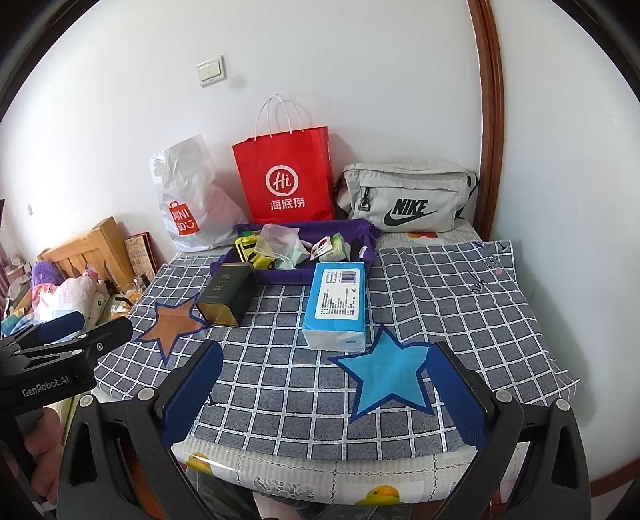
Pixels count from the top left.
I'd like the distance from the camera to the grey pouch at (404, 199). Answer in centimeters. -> About 57.3 cm.
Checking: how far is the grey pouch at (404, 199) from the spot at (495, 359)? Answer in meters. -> About 0.422 m.
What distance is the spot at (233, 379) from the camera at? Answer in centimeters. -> About 34.5 cm.
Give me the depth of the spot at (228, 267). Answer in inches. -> About 18.8 in.
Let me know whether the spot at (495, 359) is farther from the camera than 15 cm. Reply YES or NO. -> YES.
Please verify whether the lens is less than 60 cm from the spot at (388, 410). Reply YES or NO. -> YES.
